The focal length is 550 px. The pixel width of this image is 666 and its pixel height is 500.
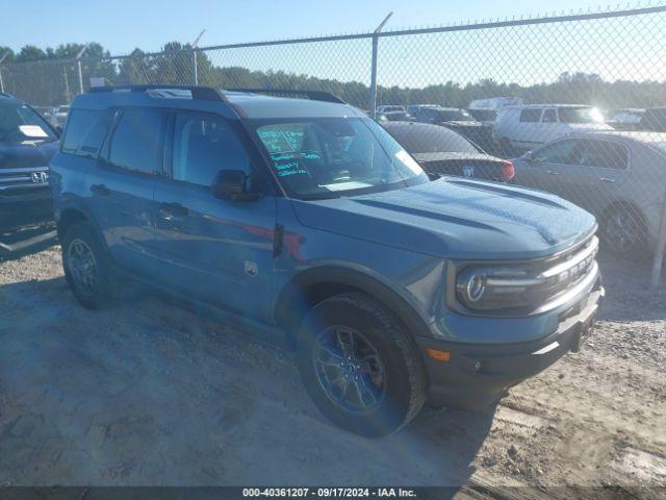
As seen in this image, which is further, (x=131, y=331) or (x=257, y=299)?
(x=131, y=331)

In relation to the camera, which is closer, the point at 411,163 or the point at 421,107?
the point at 411,163

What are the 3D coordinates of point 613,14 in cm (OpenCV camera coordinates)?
(260, -218, 505)

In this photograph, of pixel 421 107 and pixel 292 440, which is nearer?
pixel 292 440

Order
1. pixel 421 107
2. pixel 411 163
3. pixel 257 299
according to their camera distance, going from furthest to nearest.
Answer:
pixel 421 107
pixel 411 163
pixel 257 299

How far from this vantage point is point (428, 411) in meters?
3.51

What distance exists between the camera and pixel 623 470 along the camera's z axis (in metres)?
2.95

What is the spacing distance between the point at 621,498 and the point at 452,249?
152 cm

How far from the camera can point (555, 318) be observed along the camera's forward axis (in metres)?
2.85

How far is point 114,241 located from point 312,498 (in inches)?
110

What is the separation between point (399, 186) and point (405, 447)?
5.65 ft

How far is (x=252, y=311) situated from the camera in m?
3.57

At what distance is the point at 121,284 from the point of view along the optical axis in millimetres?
4801

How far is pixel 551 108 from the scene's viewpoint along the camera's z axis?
16672mm

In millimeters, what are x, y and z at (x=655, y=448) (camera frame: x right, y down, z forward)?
(1842, 1134, 3119)

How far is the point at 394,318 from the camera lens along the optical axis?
2949mm

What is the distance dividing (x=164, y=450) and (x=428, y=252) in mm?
1856

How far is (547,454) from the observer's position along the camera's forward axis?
10.1ft

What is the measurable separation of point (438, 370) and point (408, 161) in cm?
201

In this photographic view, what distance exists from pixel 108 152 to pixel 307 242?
7.81ft

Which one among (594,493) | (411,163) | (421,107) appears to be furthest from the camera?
(421,107)

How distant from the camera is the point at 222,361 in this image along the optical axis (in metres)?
4.12

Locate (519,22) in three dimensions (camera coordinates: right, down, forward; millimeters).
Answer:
(1896, -2308, 5535)
